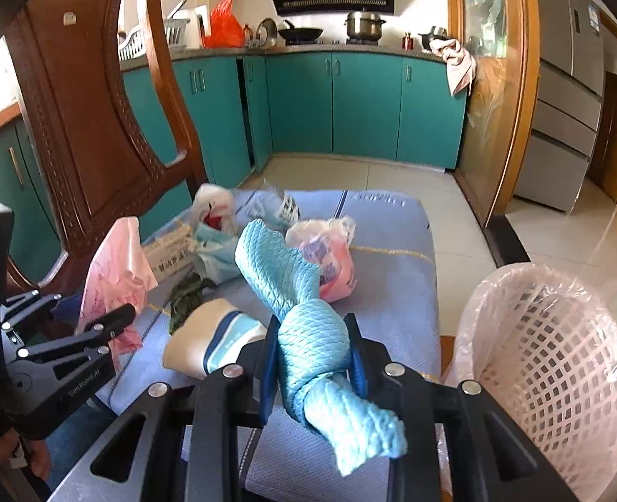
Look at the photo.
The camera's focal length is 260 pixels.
dist the tiled floor at (443,203) to the twisted light-blue cloth at (301,315) (centimetres) = 135.5
distance from camera to the twisted light-blue cloth at (301,315) (centimetres) = 10.4
Distance (point (309,106), point (265,357)) (centimetres) = 164.8
nearer item, the tiled floor at (443,203) vs point (309,106) = tiled floor at (443,203)
viewer distance to point (459,124) (centimetres) = 125.6
lens-to-point (318,46) distance (centimetres) = 116.2
camera range to point (265,357) (centimetres) = 8.7
camera-to-point (256,121) distance (centimetres) = 134.3
